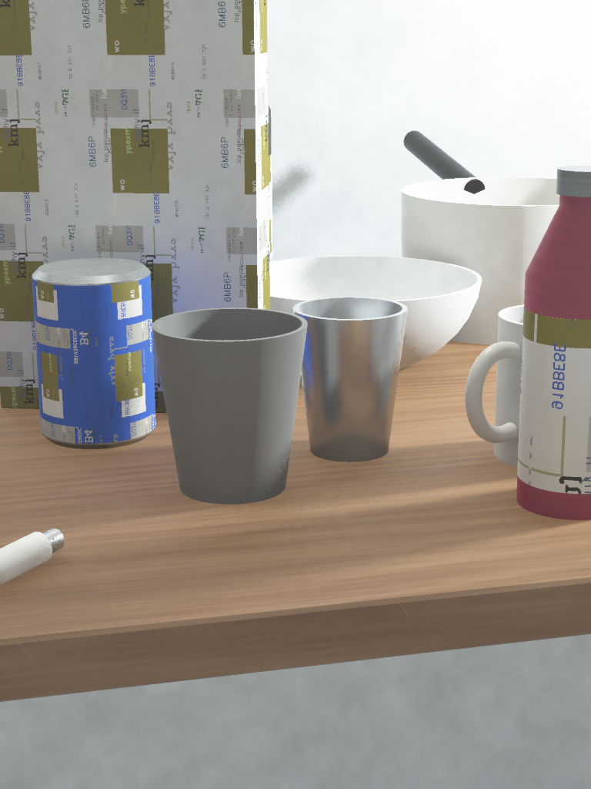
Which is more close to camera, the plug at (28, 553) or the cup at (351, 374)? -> the plug
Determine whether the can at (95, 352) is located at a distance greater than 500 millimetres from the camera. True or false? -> true
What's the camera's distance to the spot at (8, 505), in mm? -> about 766 millimetres
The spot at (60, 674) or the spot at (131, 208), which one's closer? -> the spot at (60, 674)
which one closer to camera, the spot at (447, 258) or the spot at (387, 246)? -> the spot at (447, 258)
